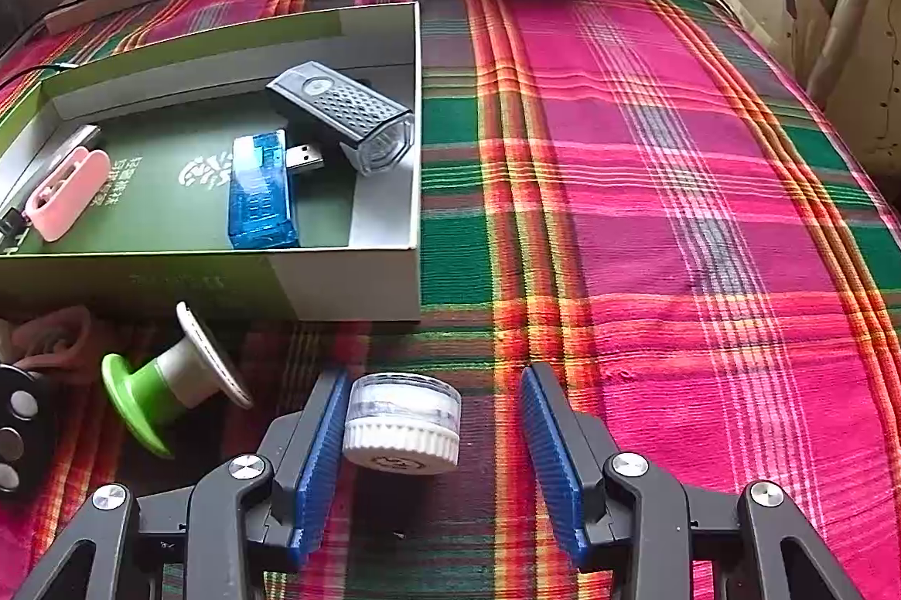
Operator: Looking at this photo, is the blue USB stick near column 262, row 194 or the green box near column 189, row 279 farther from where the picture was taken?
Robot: the blue USB stick
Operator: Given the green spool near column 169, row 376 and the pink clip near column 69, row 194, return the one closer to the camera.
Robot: the green spool
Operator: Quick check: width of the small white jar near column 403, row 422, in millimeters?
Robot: 26 millimeters
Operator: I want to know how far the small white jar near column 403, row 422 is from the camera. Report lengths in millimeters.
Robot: 99 millimeters
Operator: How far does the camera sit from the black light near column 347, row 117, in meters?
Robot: 0.164 meters
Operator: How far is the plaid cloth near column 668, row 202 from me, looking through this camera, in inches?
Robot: 6.6 inches
